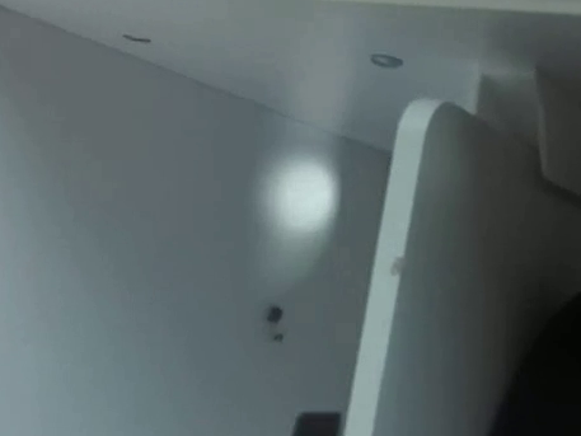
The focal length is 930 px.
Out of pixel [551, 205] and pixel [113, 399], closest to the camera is pixel [551, 205].
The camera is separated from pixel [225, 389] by thirty-eight centimetres.
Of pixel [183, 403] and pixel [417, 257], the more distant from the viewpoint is pixel [183, 403].
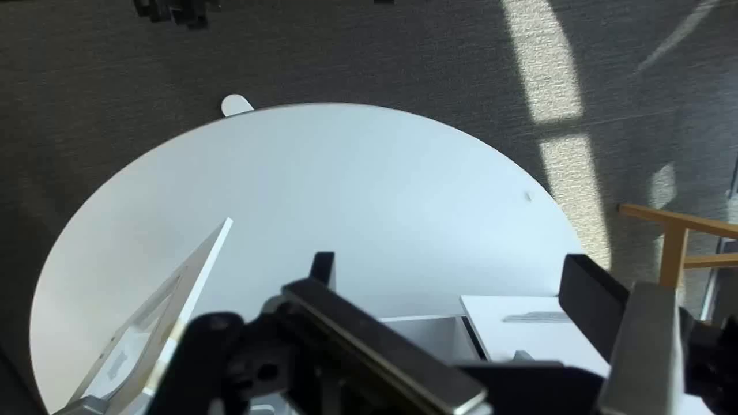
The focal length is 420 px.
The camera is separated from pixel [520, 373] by nine centimetres.
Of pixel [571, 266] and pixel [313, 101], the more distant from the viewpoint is pixel [313, 101].
